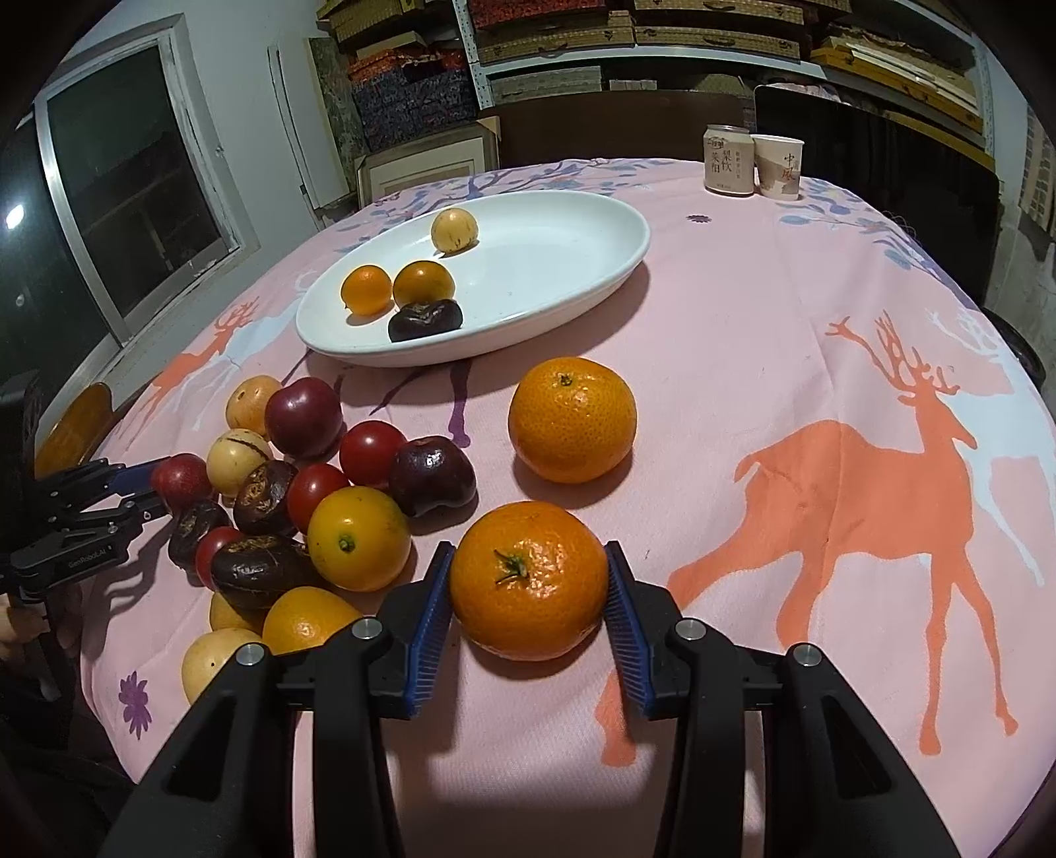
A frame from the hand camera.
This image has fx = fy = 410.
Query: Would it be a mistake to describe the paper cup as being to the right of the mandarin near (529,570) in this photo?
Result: no
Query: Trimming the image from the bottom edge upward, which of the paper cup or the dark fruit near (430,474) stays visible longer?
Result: the paper cup
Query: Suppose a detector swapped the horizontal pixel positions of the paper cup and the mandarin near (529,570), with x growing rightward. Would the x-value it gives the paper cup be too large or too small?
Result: too small
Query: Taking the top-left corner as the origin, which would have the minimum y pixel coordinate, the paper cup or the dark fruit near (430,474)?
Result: the paper cup
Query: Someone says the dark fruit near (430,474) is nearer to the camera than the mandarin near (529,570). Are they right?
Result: no
